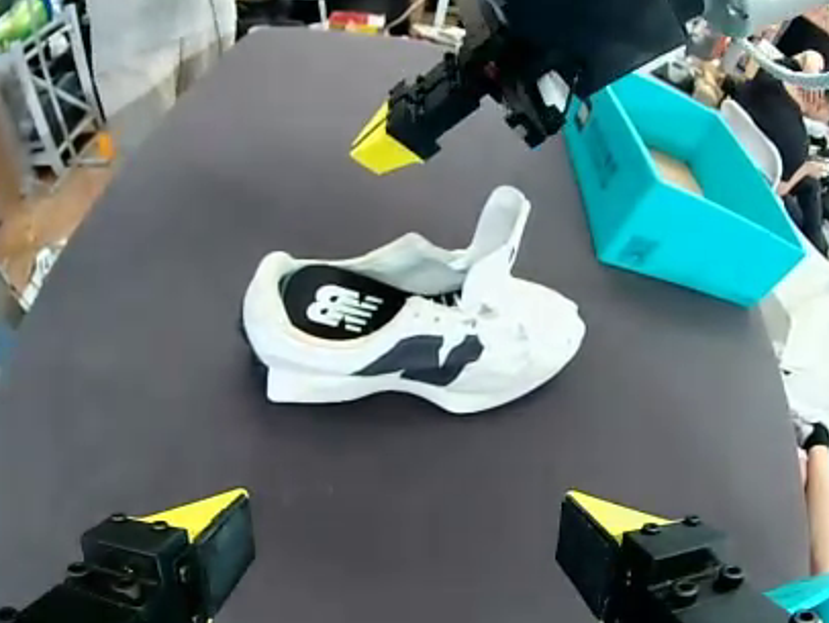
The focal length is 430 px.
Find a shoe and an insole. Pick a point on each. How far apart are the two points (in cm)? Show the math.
Shoe: pixel (421, 319), depth ≈ 28.1 cm
Insole: pixel (333, 305), depth ≈ 30.8 cm
Difference in the image plane ≈ 6.4 cm
Depth difference = 30.8 - 28.1 = 2.7 cm
Straight-line distance = sqrt(difference in the image plane^2 + depth difference^2) = sqrt(6.4^2 + 2.7^2) = 6.9 cm
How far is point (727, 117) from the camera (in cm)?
120.7
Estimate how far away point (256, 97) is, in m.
0.568
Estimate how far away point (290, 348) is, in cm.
28.6
